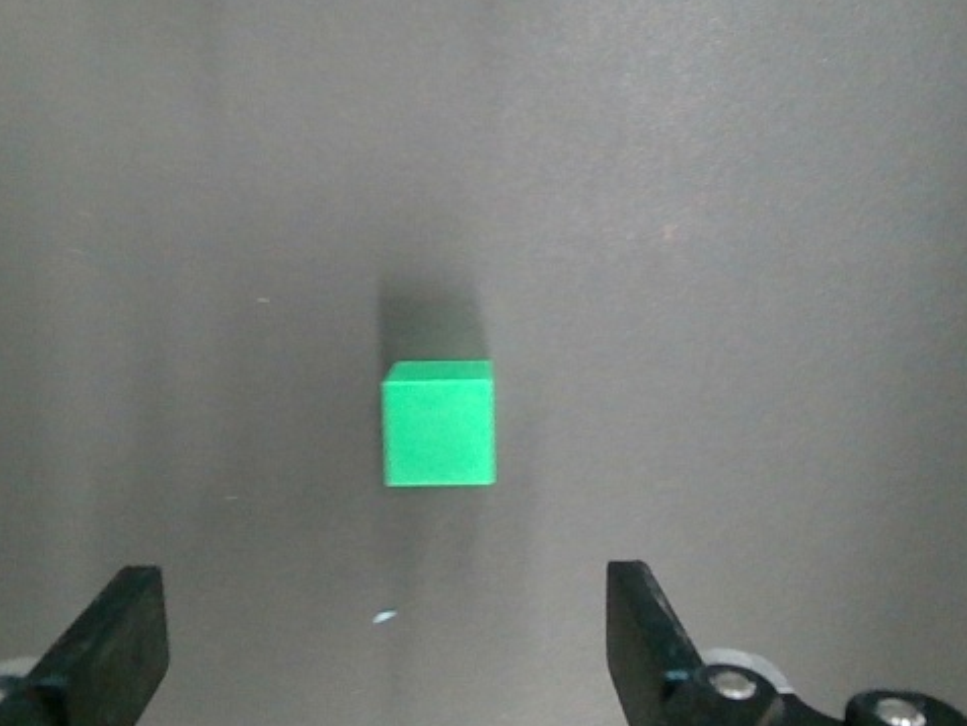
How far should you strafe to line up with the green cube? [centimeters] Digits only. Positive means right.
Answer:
1.0
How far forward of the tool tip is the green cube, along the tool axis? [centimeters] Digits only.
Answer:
9.0
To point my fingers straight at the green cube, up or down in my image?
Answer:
up
